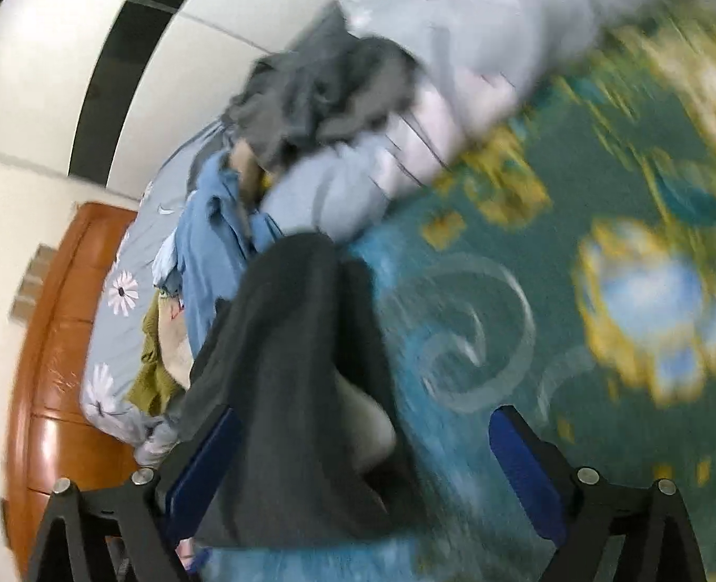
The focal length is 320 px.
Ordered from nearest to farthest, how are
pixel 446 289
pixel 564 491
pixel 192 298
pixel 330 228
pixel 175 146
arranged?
pixel 564 491
pixel 446 289
pixel 330 228
pixel 192 298
pixel 175 146

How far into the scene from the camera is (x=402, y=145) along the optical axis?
0.218m

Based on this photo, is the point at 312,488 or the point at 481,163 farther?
the point at 481,163

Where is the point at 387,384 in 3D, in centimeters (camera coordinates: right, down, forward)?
(2.0, 6.2, 20.8)

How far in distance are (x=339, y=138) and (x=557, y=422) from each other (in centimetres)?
25.8

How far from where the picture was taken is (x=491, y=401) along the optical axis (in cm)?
14.9

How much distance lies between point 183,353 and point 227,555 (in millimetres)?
317

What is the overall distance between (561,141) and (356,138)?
0.160 m

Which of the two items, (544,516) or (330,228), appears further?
(330,228)

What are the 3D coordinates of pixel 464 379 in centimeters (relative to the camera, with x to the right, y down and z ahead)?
(5.8, 4.8, 16.6)

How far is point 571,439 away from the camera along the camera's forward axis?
0.360ft

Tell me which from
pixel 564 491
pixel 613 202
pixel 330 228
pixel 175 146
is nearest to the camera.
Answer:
pixel 564 491

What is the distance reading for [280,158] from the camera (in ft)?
0.957

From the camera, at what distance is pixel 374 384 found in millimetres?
208

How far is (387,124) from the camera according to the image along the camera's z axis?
224 millimetres

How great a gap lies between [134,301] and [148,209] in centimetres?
38.5

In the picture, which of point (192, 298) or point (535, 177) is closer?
point (535, 177)

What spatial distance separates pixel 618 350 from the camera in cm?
10.5

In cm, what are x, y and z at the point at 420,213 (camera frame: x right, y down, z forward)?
(4.5, -5.6, 22.8)

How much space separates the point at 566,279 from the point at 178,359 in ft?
1.603

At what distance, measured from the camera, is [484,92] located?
172 millimetres

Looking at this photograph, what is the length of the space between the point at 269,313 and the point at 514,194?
17.8 centimetres

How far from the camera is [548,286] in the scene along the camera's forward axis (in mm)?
142
